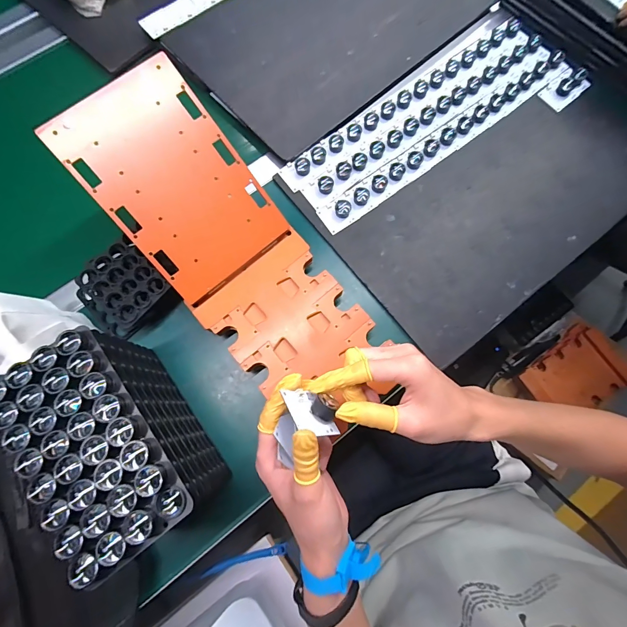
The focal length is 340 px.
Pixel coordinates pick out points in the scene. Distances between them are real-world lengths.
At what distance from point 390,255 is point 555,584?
1.235ft

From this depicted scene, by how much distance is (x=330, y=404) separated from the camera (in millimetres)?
281

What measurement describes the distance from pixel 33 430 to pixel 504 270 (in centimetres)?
55.2

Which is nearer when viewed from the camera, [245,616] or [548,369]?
[245,616]

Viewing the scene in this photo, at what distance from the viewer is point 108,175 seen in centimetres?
37.2

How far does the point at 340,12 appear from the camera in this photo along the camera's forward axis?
57.4 cm

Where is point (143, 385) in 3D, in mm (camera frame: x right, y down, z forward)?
(-177, 75, 355)

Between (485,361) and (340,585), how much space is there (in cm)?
81.8

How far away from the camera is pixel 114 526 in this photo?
26.6 cm

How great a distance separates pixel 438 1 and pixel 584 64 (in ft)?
0.88

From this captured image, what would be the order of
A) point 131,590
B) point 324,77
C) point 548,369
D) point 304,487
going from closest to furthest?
point 304,487, point 131,590, point 324,77, point 548,369

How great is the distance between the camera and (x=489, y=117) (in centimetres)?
51.8

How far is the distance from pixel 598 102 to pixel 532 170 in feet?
0.58

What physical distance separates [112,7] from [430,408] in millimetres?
810

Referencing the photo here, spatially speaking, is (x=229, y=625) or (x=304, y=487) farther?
(x=229, y=625)

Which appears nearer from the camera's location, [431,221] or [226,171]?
[226,171]

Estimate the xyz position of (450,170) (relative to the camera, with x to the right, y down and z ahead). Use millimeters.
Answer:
(204, -213, 508)

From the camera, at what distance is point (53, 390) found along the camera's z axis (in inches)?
11.49

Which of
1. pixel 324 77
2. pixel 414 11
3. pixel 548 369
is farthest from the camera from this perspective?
pixel 548 369

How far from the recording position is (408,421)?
0.27 meters

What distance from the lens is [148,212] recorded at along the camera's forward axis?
1.276 feet

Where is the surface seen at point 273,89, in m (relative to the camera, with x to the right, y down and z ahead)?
(-0.061, -0.342, 0.521)

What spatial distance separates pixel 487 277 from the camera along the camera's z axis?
18.39 inches
